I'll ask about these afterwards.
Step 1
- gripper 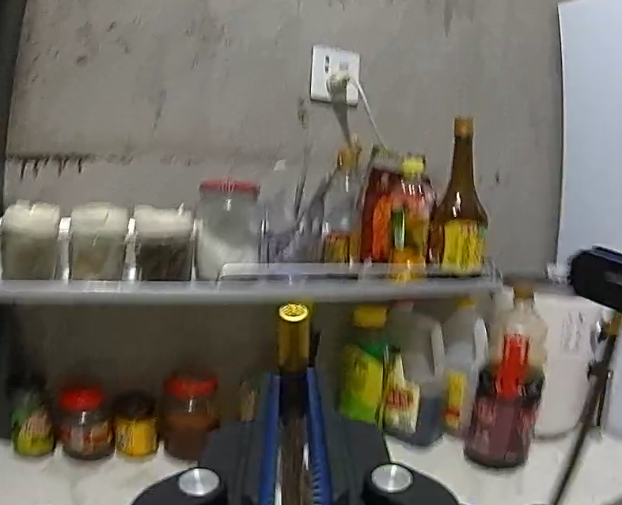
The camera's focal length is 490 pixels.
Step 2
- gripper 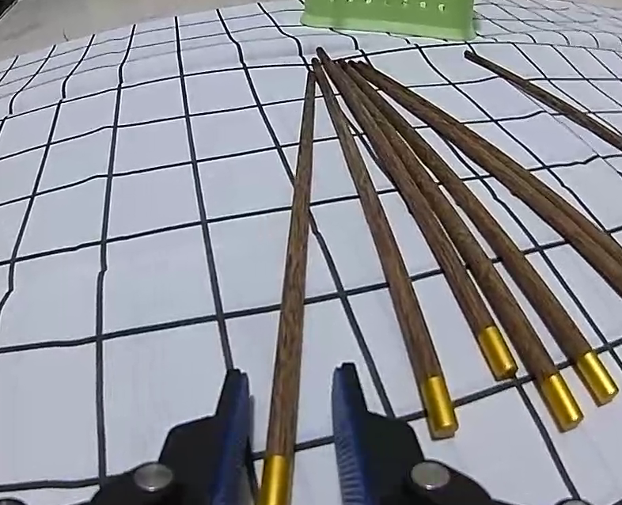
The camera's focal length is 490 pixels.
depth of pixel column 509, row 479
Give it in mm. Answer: 109 mm
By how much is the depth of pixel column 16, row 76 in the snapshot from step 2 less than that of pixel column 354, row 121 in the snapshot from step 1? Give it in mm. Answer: 476 mm
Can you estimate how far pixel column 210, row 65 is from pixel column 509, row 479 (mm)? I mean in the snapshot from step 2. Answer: 282 mm
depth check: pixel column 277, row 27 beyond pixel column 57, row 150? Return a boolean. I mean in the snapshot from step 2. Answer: True
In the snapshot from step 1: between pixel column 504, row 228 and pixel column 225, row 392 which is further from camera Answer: Pixel column 504, row 228
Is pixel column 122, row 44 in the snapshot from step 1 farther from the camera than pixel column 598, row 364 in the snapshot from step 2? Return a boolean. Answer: True
